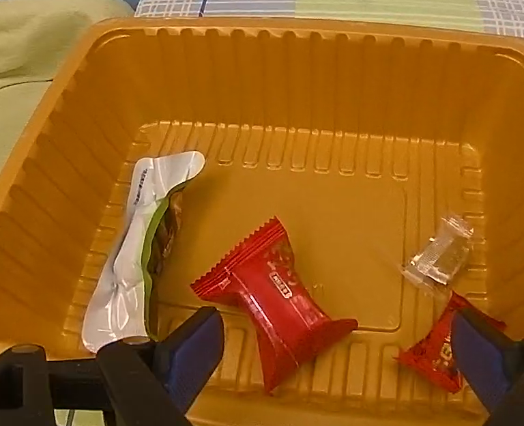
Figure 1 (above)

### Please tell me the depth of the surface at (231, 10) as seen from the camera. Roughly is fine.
roughly 386 mm

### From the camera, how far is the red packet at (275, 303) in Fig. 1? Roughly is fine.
roughly 214 mm

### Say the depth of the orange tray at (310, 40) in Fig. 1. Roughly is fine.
roughly 266 mm

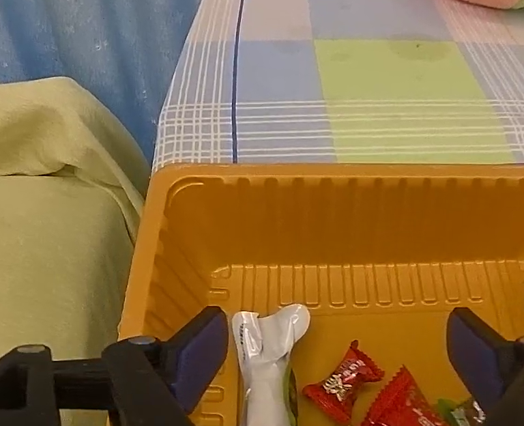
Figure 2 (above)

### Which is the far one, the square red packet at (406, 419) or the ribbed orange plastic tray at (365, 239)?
the ribbed orange plastic tray

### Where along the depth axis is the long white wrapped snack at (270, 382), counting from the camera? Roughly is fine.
roughly 248 mm

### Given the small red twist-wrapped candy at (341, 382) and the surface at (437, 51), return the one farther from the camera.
the surface at (437, 51)

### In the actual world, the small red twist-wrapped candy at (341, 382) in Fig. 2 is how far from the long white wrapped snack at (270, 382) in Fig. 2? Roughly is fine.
roughly 37 mm

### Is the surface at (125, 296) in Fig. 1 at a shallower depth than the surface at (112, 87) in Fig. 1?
yep

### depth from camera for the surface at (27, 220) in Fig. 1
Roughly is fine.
roughly 237 mm

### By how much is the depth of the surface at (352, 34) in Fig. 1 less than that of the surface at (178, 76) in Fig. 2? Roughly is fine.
190 mm

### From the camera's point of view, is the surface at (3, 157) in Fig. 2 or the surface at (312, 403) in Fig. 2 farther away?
the surface at (3, 157) in Fig. 2

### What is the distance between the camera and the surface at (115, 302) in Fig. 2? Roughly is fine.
roughly 787 mm

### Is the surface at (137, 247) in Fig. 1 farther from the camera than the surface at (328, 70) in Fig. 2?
nope

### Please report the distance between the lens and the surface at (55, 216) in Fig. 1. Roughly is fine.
roughly 256 mm

